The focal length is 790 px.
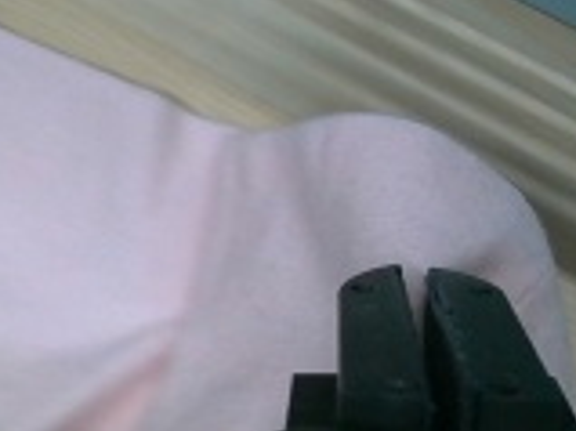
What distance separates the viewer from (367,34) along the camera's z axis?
0.172m

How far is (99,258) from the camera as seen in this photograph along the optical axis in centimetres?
17.1

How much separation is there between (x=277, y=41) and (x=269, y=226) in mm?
43

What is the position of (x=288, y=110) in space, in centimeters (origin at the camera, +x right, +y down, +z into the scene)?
(0.0, -2.2, 17.2)

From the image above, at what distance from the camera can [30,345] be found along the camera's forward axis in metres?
0.172

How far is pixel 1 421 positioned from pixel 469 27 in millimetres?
131

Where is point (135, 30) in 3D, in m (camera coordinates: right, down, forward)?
(-0.033, -0.041, 0.181)

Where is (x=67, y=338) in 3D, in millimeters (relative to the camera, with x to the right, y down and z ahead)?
(-47, 26, 170)

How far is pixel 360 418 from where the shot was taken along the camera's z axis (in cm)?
7.6

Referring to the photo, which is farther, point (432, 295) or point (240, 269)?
point (240, 269)

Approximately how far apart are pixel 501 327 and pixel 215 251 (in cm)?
8.7

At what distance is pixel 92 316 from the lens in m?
0.169

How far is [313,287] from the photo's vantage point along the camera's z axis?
142 mm

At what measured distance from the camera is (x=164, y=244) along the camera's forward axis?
6.66 inches

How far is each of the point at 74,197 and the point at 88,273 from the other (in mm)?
17

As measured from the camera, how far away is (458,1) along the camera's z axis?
6.70 inches

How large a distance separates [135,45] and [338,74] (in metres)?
0.046

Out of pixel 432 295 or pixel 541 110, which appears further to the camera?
pixel 541 110

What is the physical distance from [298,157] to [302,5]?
39mm

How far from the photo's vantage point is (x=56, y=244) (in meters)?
0.174
